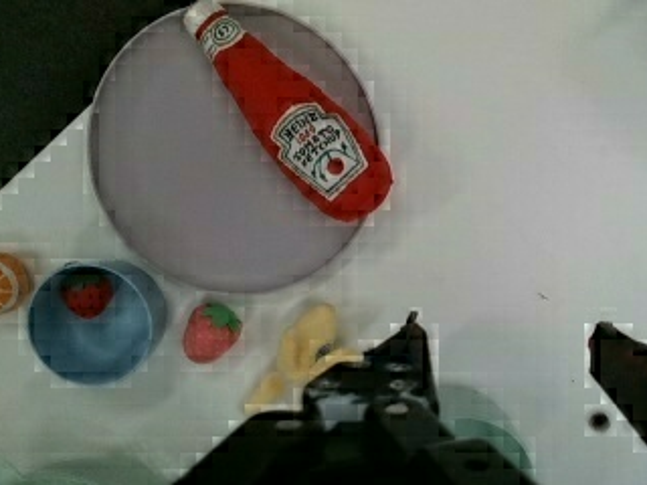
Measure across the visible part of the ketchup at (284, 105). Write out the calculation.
Real size ≈ 6.2 cm
Edges: (255, 135), (310, 80)
Size in the image = √((310 - 255)² + (135 - 80)²) = 78 px
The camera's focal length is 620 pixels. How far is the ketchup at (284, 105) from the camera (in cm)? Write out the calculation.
Depth = focal length × real size / size in the image = 620 × 6.2 / 78 = 49.3 cm
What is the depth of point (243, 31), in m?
0.52
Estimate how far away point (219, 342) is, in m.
0.52
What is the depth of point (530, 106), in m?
0.56
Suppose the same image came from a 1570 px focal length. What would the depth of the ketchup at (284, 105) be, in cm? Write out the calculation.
Depth = focal length × real size / size in the image = 1570 × 6.2 / 78 = 124.8 cm
